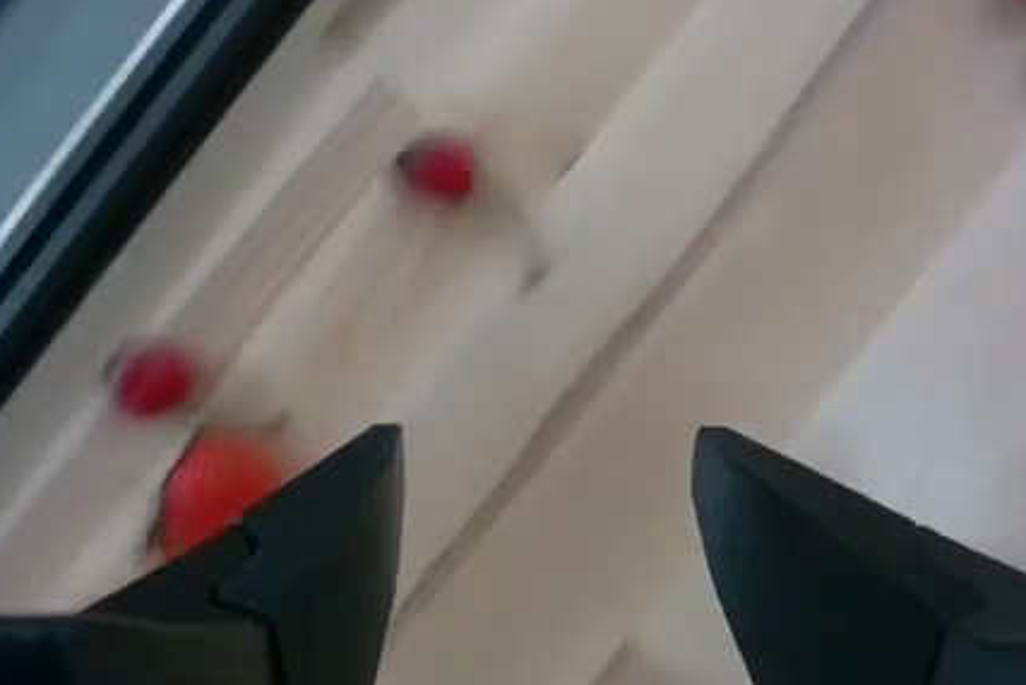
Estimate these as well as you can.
the cherry at (154, 371) width across: 2.4 cm
the cherry at (154, 371) depth (from camera): 21.6 cm
